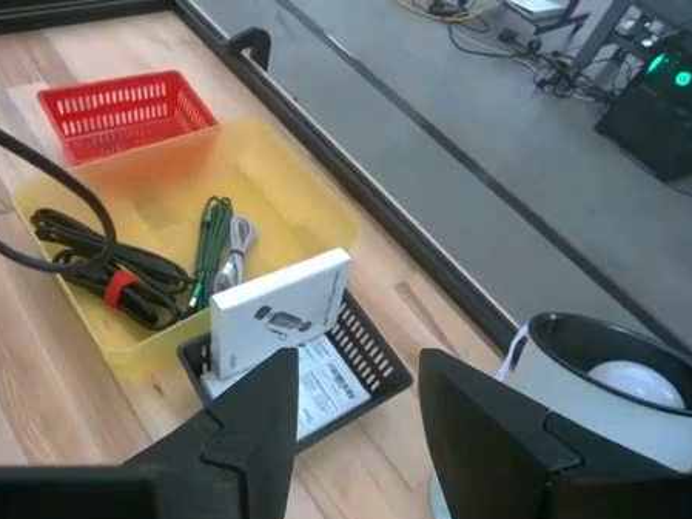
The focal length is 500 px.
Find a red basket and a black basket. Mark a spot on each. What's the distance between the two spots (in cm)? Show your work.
Red basket: pixel (117, 114), depth: about 55.7 cm
Black basket: pixel (364, 348), depth: about 43.6 cm
Gap across the image: about 36.0 cm
Depth gap = 55.7 - 43.6 = 12.1 cm
Straight-line distance = sqrt(gap across the image^2 + depth gap^2) = sqrt(36.0^2 + 12.1^2) = 38.0 cm
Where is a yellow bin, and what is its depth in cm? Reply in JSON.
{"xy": [230, 160], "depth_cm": 55.9}
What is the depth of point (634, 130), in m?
2.473
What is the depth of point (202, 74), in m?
0.665
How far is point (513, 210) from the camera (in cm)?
206.4
